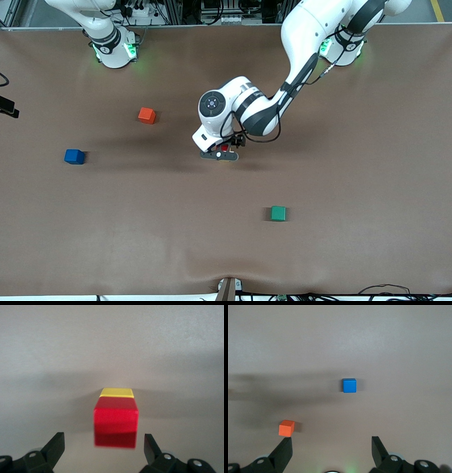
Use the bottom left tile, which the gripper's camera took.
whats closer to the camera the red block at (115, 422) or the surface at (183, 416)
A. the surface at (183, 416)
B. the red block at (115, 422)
B.
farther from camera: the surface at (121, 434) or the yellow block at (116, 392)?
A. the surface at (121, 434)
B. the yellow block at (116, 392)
B.
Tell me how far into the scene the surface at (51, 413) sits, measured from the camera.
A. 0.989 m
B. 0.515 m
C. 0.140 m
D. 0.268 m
D.
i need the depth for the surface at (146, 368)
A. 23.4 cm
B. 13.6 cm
A.
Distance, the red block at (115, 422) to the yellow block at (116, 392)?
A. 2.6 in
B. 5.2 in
A.
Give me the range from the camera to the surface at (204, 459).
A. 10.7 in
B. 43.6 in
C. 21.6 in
A.
